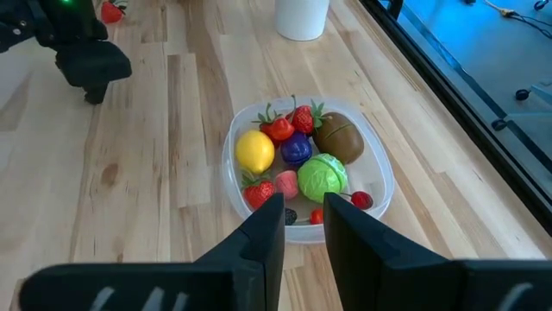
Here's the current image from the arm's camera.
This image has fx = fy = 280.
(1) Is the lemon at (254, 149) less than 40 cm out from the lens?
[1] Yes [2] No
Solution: 1
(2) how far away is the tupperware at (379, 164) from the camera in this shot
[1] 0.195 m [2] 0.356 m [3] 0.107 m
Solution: 2
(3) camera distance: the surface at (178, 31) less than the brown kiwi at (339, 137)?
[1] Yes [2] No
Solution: 2
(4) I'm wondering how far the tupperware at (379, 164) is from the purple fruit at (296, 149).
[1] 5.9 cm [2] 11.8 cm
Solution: 2
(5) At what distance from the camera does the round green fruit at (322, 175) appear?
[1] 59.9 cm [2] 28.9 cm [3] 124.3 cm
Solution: 2
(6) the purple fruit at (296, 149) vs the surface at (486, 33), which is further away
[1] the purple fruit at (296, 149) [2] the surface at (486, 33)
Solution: 2
